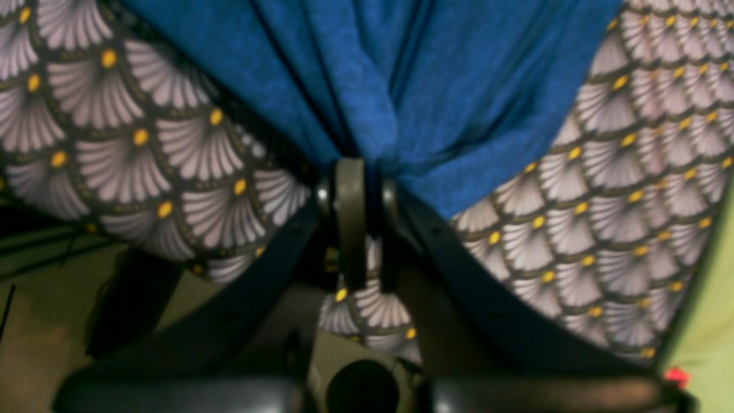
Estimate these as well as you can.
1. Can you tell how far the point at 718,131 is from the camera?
0.180 meters
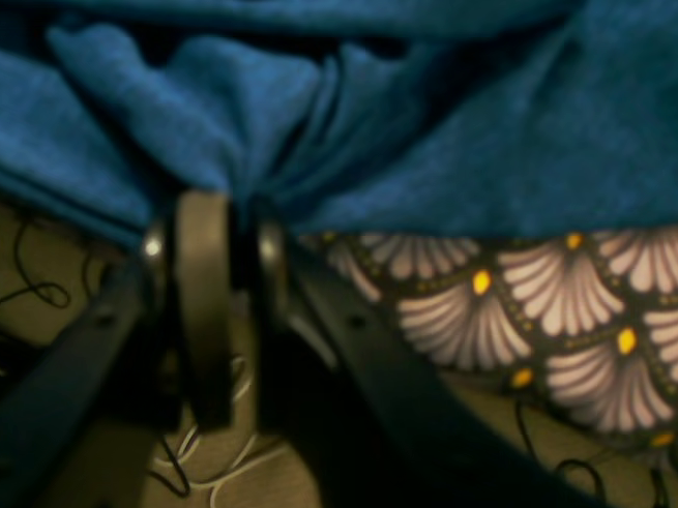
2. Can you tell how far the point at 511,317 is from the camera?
0.150 meters
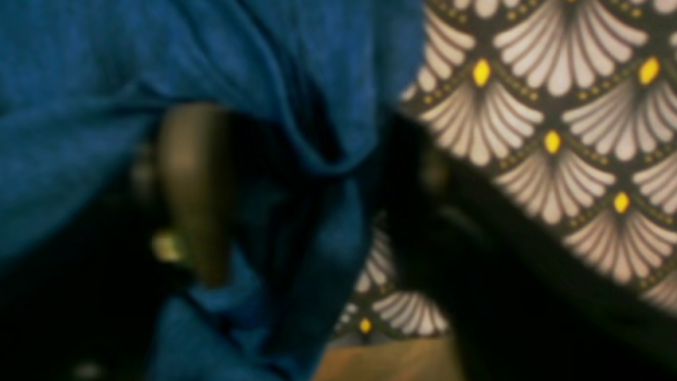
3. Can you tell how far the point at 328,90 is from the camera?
0.089 meters
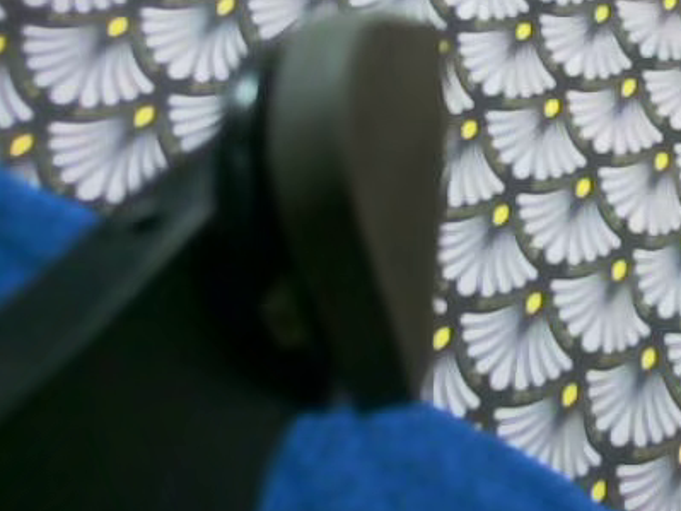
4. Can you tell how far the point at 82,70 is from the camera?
0.269 meters
